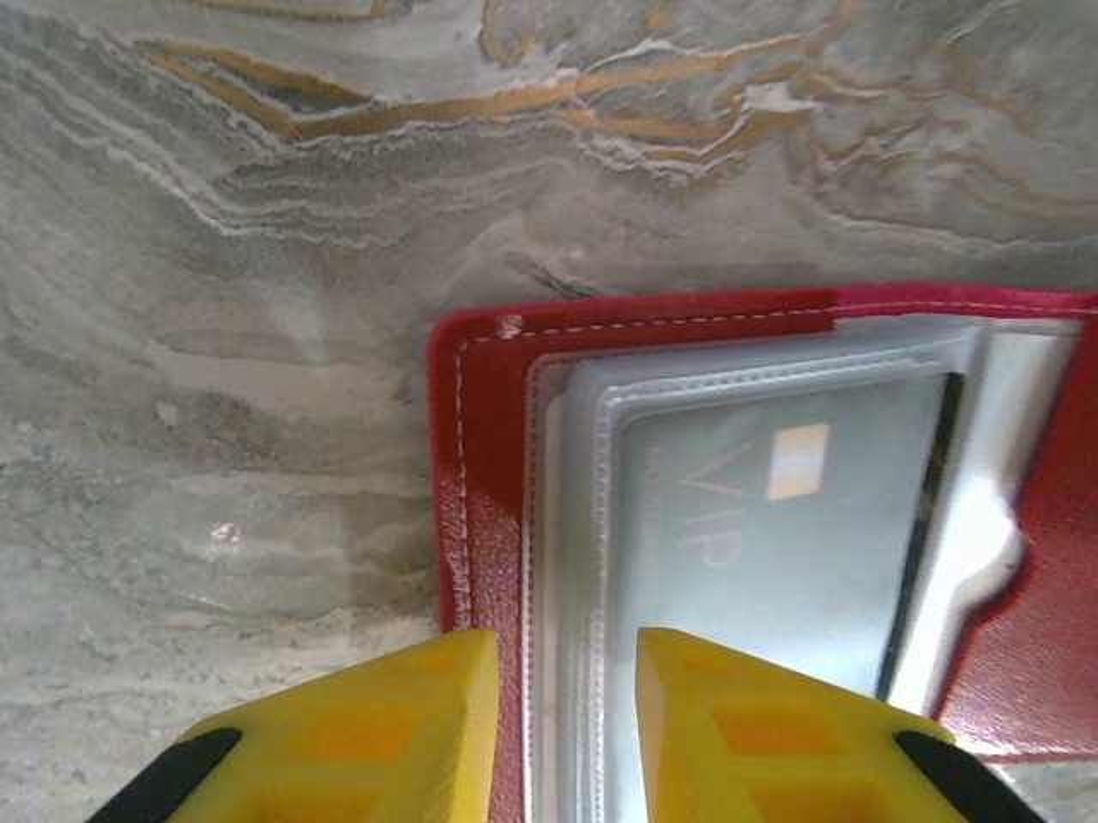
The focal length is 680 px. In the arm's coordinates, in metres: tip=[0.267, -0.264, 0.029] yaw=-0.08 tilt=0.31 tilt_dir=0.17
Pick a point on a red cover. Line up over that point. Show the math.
Red cover: pixel (1019, 702)
Going straight down, the gripper lands at: (553, 635)
Offset right in the picture ≈ 0.096 m
Offset up in the picture ≈ -0.037 m
Picture right, in the arm's axes = (cos(yaw), sin(yaw)) = (cos(-0.08), sin(-0.08)) = (0.997, -0.080)
Picture up, in the arm's axes = (-sin(yaw), cos(yaw)) = (0.080, 0.997)
Move = offset right × picture right + offset up × picture up = 0.096 × (0.997, -0.080) + (-0.037) × (0.080, 0.997) = (0.093, -0.045) m
Goal = tip + move = (0.267, -0.264) + (0.093, -0.045) = (0.360, -0.309) m
Distance to move = √(0.093² + (-0.045)²) = 0.103 m
Lined up already (within 0.02 m)? 0.103 ≥ 0.02, so no
